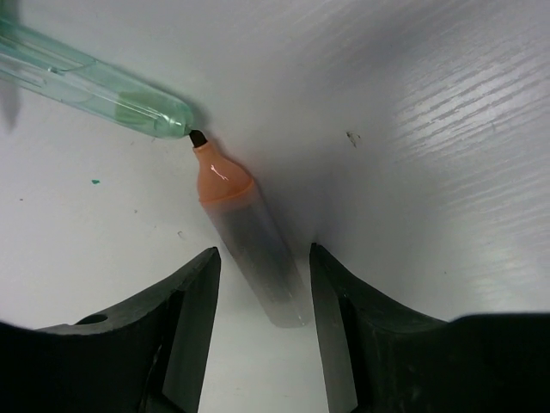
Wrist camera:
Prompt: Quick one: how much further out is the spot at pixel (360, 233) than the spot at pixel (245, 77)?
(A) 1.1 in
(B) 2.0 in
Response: (A) 1.1 in

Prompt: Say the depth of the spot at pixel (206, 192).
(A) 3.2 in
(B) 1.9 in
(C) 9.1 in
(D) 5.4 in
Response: (D) 5.4 in

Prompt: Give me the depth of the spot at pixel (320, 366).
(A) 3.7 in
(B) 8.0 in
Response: (B) 8.0 in

